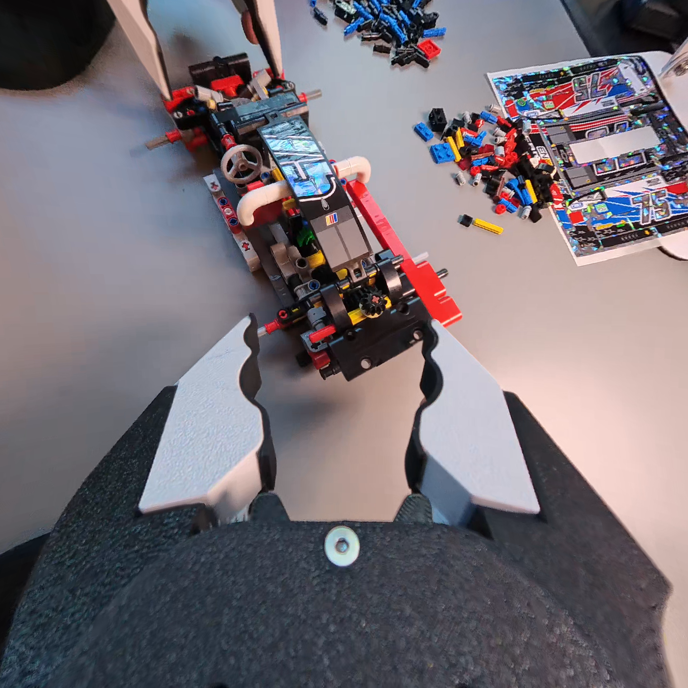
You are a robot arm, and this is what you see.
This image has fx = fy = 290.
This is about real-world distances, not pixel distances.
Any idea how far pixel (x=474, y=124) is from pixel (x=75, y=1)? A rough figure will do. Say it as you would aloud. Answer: thirteen inches
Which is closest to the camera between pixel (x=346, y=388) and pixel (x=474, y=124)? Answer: pixel (x=346, y=388)
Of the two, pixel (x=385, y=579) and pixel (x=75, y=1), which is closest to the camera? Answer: pixel (x=385, y=579)
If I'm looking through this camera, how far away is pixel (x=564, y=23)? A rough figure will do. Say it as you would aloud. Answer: twelve inches
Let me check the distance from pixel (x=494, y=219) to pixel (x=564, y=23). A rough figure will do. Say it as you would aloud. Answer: eleven inches
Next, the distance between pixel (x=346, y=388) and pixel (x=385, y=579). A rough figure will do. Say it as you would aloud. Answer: six inches
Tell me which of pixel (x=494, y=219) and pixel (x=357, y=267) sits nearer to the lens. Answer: pixel (x=357, y=267)
